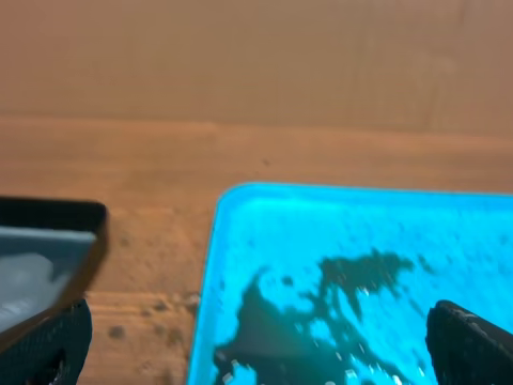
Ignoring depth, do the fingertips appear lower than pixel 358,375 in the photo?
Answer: No.
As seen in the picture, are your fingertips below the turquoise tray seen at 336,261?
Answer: Yes.
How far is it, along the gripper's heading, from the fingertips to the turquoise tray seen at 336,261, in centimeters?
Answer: 19.9 centimeters ahead.
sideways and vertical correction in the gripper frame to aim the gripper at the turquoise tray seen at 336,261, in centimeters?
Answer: Move the gripper 7.3 centimeters to the right and 13.2 centimeters down.
